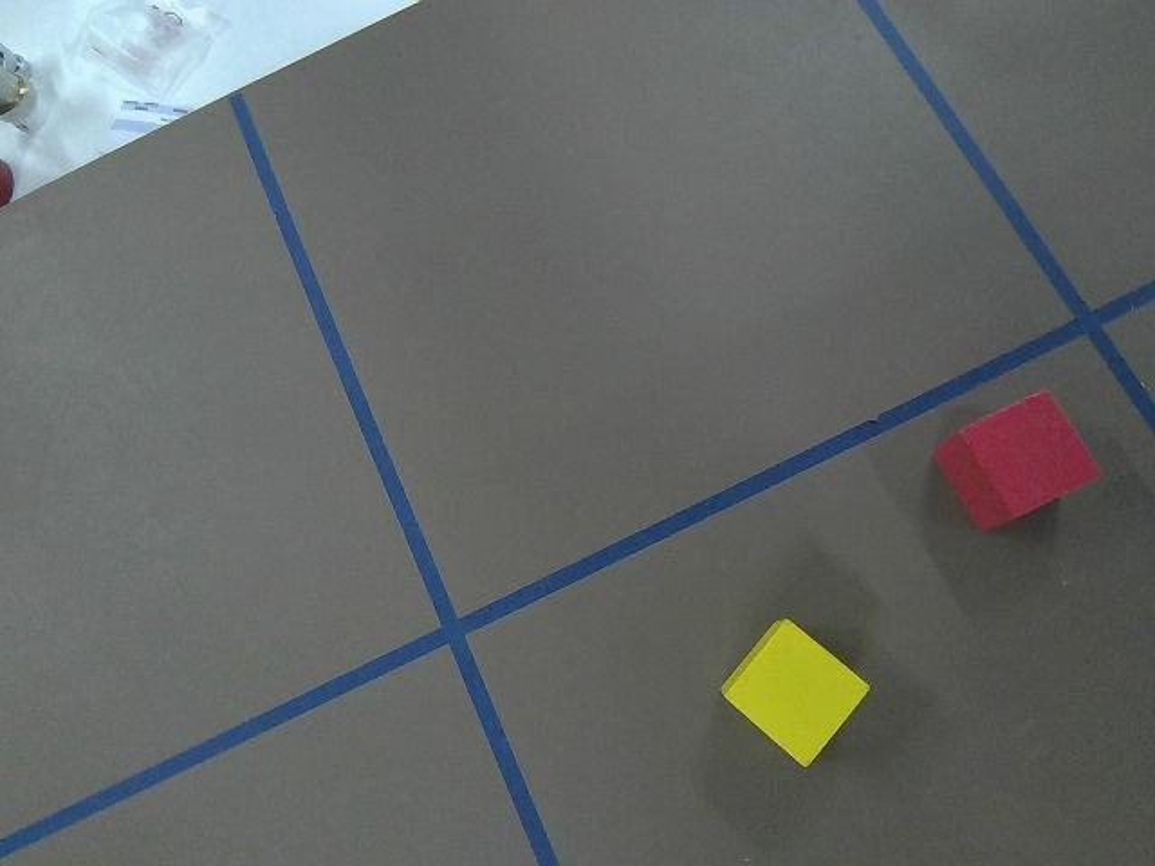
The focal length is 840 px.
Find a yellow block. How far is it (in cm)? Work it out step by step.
Pixel: (787, 686)
Opposite edges: (750, 655), (838, 726)
Size in the image = √((838 − 750)² + (726 − 655)²) = 113 px
Actual size ≈ 5.2 cm
Depth = focal length × actual size / size in the image = 840 × 5.2 / 113 = 38.7 cm
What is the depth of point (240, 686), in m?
0.484
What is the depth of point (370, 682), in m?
0.476
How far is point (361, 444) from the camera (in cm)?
51.0
